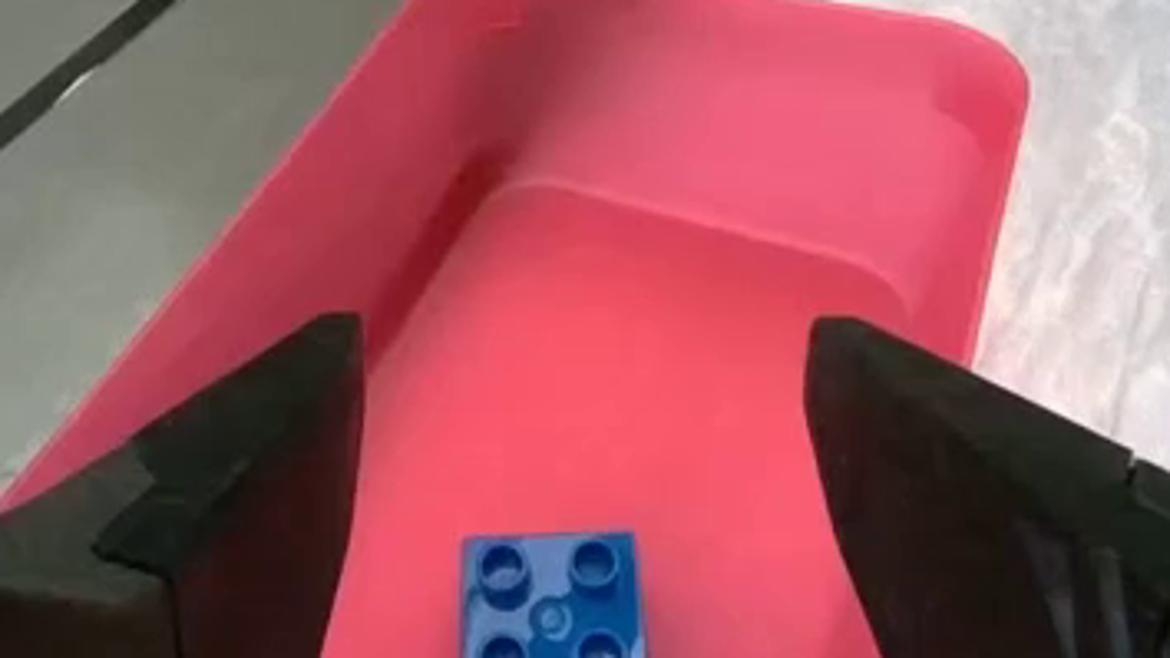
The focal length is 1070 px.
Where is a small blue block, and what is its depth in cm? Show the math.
Pixel: (556, 649)
Edge pixels: (463, 644), (641, 640)
Size in pixels = √((641 - 463)² + (644 - 640)²) = 178 px
Real size ≈ 3.1 cm
Depth = focal length × real size / size in pixels = 1070 × 3.1 / 178 = 18.6 cm
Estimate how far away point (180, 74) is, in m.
1.714
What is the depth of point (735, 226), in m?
0.268
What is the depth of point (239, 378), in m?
0.089
